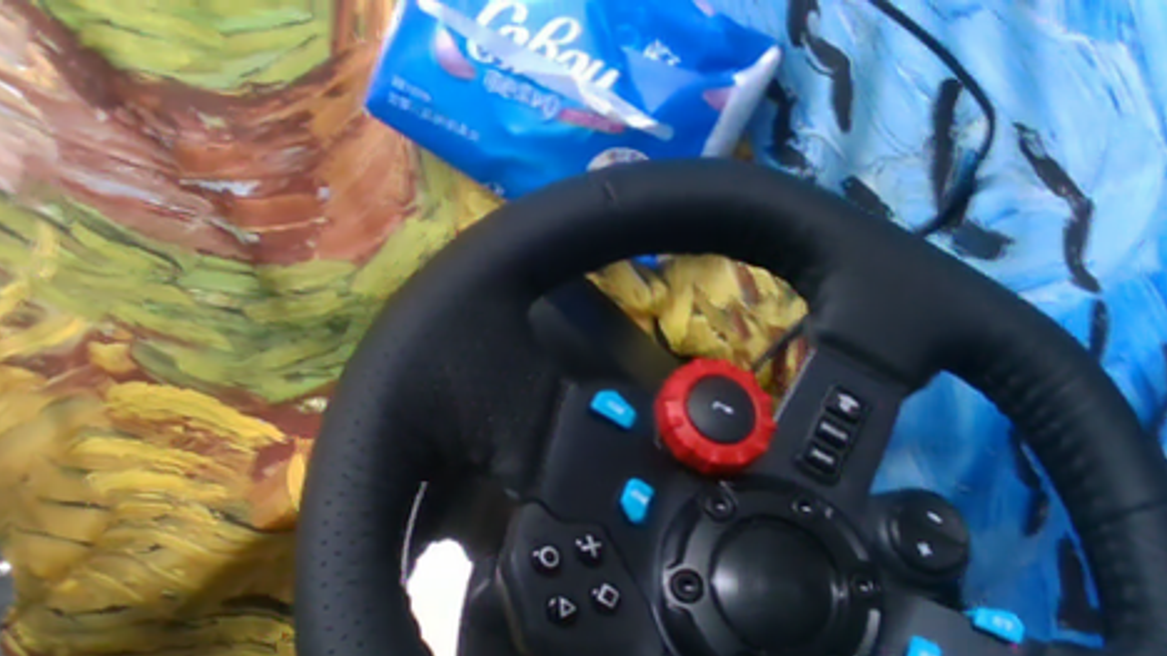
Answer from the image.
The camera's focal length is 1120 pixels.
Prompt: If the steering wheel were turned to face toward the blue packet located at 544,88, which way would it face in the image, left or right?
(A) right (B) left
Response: (B) left

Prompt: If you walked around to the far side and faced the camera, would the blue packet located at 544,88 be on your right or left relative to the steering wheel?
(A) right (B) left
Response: (A) right

